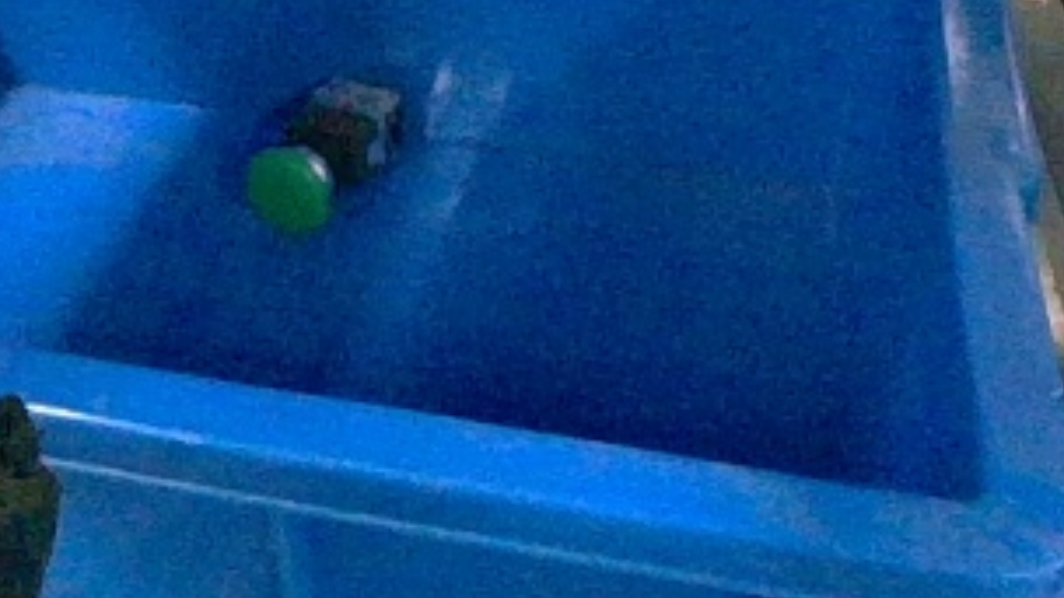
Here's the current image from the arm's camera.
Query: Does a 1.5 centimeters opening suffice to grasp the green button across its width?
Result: no
